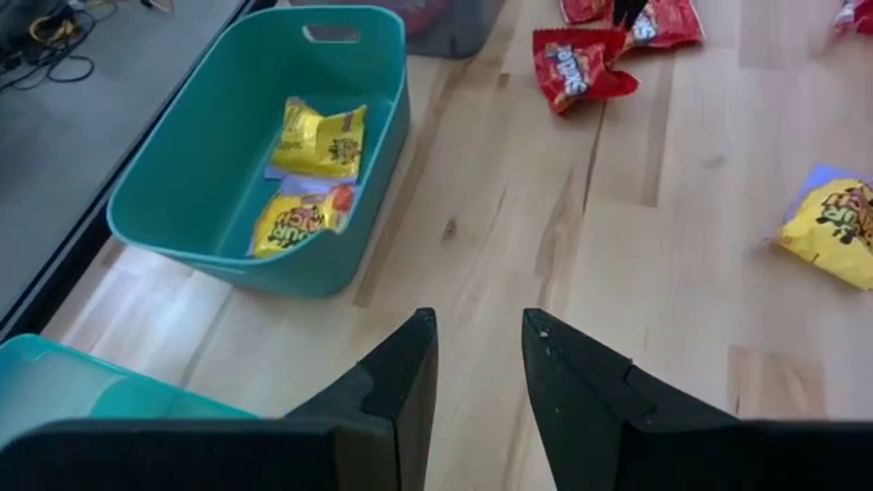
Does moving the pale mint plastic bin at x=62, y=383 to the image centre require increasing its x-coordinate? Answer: yes
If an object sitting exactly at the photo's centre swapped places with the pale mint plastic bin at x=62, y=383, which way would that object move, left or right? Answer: left
